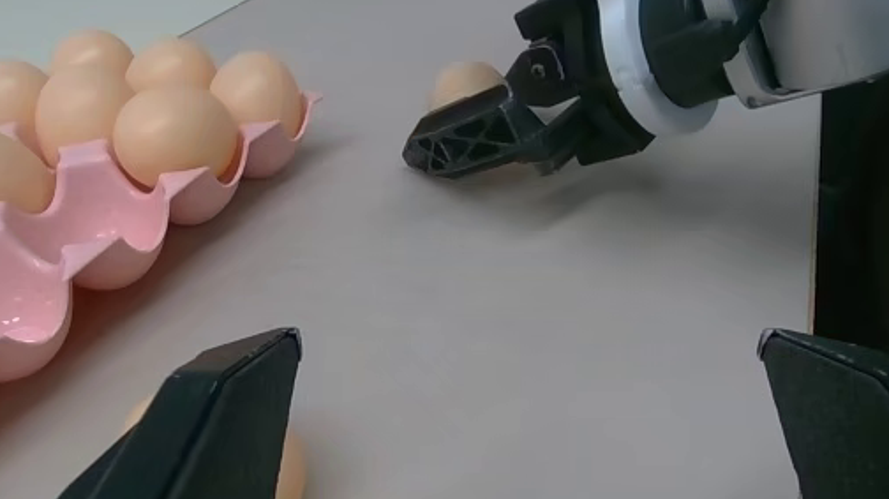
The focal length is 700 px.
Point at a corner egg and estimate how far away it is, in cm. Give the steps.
Location: (254, 85)
Opposite edges: (214, 78), (299, 99)
Size in pixels = sqrt((299 - 214)**2 + (99 - 78)**2) = 88 px
Physical size ~ 3.5 cm
Depth = focal length * physical size / size in pixels = 700 * 3.5 / 88 = 27.8 cm
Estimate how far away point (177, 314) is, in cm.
24.0
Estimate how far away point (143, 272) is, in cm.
23.8
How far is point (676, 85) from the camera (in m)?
0.227
